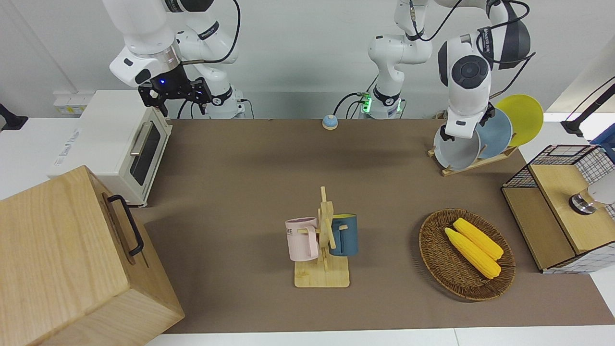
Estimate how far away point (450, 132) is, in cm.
75.7
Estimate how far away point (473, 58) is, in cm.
61.8
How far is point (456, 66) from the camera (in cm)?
63.3
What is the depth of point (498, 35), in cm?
63.9
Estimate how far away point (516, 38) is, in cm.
62.3
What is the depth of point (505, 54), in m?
0.64
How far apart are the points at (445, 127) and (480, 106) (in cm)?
15.3
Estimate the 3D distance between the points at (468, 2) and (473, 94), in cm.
29.1
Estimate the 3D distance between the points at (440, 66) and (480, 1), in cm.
20.4
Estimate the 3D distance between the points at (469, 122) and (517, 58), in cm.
16.2
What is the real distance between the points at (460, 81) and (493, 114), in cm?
29.7
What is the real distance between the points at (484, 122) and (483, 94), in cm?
27.1
